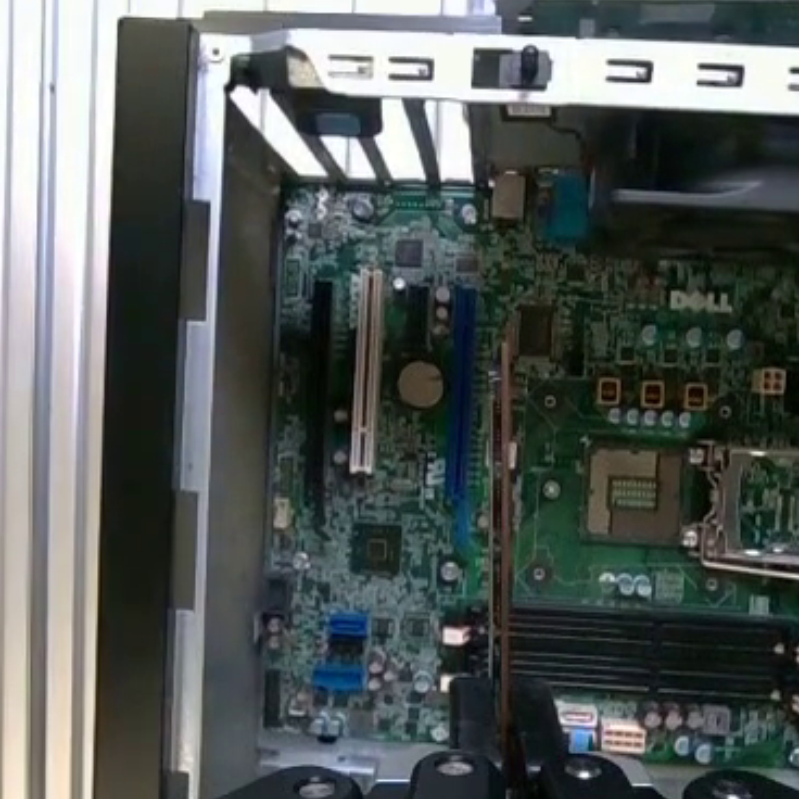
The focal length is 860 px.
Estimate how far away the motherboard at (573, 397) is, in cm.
36.5
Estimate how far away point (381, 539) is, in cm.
37.6
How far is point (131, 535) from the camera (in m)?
0.223
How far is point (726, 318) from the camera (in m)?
0.364
